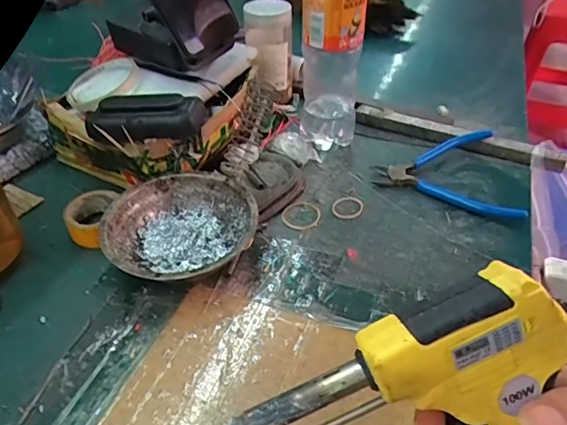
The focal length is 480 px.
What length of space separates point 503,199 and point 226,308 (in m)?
0.291

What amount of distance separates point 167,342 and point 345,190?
23.8 cm

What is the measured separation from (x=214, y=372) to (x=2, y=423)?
0.450ft

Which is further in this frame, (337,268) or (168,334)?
(337,268)

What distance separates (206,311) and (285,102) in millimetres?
352

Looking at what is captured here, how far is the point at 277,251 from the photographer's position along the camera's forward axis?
42.6 centimetres

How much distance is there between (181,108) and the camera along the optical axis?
44.1 cm

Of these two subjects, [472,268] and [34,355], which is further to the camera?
[472,268]

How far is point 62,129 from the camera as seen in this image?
0.492 metres

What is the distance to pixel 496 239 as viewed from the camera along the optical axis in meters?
0.439

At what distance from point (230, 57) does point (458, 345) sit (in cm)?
43.4

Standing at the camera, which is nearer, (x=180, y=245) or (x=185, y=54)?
(x=180, y=245)

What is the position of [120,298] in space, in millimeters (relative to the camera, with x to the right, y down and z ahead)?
(-132, 69, 390)

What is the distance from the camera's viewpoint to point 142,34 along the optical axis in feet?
1.720

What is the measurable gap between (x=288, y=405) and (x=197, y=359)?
5.91 inches

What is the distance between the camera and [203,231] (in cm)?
43.6

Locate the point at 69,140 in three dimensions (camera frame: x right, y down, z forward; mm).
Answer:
(-221, -75, 497)

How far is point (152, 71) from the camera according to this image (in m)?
0.525

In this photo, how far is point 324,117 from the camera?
0.540 metres

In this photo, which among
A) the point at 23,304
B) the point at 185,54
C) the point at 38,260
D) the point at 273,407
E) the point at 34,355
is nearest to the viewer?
the point at 273,407

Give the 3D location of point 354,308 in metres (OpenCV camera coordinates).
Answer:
(0.056, 0.076, 0.379)

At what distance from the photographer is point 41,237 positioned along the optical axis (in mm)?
445

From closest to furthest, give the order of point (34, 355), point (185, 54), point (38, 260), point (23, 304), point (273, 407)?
point (273, 407)
point (34, 355)
point (23, 304)
point (38, 260)
point (185, 54)
